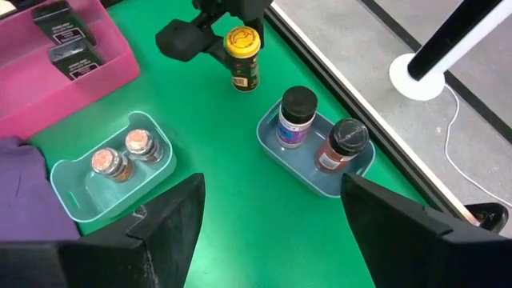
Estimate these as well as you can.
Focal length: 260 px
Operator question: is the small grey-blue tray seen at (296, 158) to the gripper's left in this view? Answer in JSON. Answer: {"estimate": false}
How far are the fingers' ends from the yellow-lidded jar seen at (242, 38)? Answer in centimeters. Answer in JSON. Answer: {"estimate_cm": 30.6}
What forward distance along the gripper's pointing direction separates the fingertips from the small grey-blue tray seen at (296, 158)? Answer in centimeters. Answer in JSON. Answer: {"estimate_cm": 28.3}
